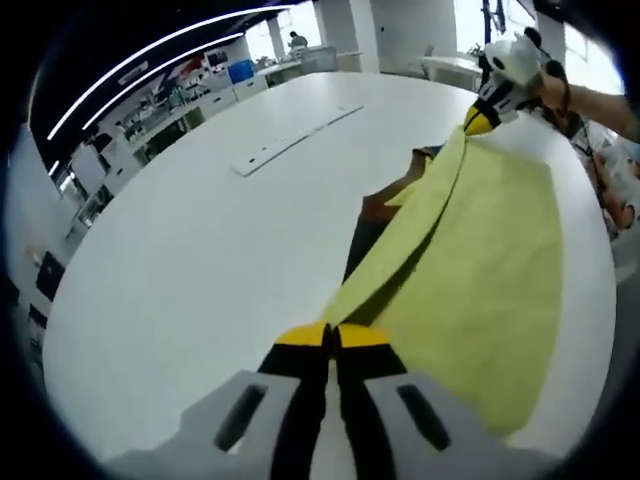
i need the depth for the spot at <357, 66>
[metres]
It's 2.663 m away.
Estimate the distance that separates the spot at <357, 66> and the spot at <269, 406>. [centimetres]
About 391.3 cm.
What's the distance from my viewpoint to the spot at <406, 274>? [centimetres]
Depth: 15.0 cm.
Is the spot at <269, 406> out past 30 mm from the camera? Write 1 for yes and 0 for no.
1
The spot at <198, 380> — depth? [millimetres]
Somewhere near 120 mm.
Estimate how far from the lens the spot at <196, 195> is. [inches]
About 11.3 in.
